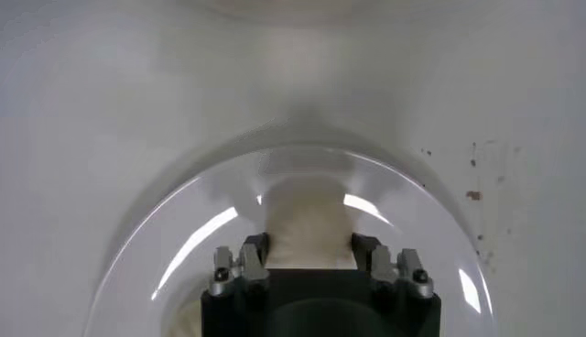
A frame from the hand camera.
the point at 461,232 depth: 0.252 m.
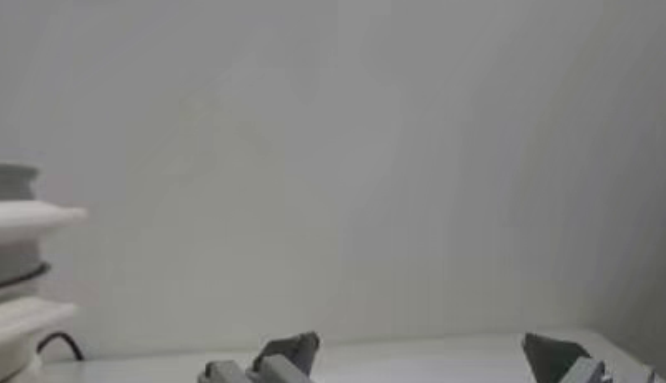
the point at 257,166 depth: 0.670 m.
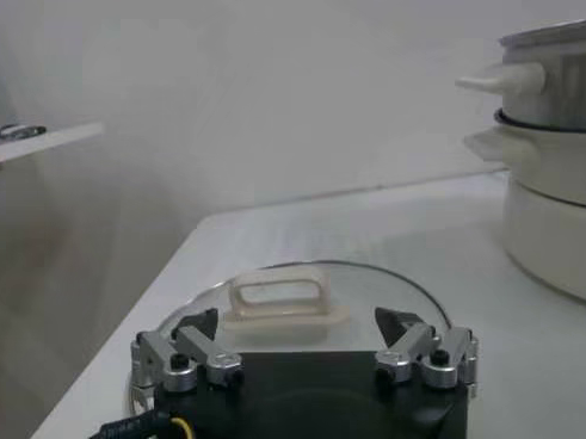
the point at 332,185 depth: 0.727 m.
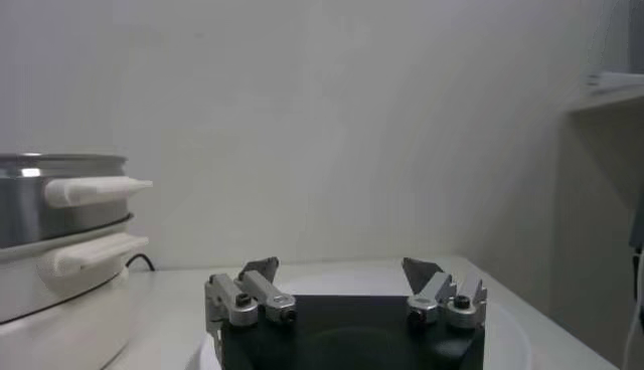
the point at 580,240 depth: 0.690 m.
